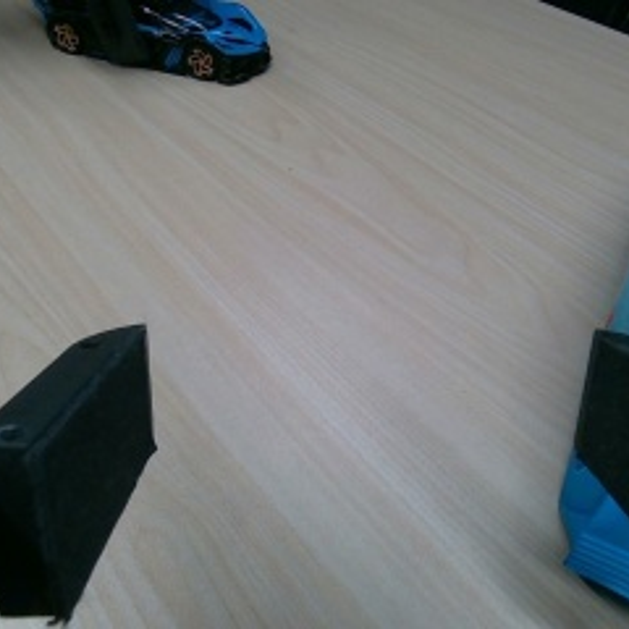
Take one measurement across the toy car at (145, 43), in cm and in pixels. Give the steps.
Actual size ~ 14.1 cm
Opposite edges: (51, 43), (268, 43)
Apparent size = 268 - 51 = 217 px
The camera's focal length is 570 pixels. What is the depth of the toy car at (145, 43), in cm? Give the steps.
Distance = focal length * actual size / apparent size = 570 * 14.1 / 217 = 37.0 cm
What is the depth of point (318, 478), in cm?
17.5
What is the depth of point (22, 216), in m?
0.25
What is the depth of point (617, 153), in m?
0.34
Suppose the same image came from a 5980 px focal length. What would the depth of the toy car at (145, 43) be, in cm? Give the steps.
Distance = focal length * actual size / apparent size = 5980 * 14.1 / 217 = 388.6 cm
